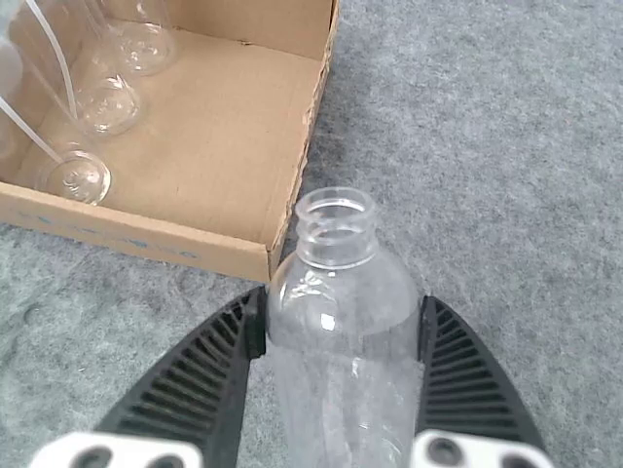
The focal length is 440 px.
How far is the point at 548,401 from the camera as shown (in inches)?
9.04

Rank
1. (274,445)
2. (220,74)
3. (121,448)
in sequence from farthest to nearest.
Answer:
(220,74)
(274,445)
(121,448)

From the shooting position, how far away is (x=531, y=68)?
32.3 cm

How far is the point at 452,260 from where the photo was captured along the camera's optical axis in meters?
0.258

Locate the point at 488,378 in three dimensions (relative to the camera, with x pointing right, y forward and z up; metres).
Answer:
(0.037, 0.096, -0.031)

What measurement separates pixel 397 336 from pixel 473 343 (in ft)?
0.077

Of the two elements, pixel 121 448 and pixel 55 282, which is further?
pixel 55 282

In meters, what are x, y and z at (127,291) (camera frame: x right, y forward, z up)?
(-0.105, 0.239, -0.030)

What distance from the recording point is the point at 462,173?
0.283 metres

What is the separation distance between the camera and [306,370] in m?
0.128

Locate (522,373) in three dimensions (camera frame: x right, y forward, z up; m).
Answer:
(0.107, 0.234, -0.074)

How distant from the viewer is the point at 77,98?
0.937 feet

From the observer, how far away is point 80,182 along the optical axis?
265 mm

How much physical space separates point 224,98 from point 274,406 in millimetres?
197

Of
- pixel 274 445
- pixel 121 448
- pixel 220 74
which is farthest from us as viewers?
pixel 220 74

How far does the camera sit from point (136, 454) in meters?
0.072

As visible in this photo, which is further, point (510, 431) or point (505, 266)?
point (505, 266)

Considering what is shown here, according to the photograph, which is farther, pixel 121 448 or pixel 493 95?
pixel 493 95

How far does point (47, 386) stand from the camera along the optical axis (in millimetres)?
219

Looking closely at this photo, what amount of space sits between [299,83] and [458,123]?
112mm

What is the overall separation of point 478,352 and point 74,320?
211 millimetres

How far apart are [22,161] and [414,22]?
28.8 cm

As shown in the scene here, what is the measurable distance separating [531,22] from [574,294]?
0.223 meters
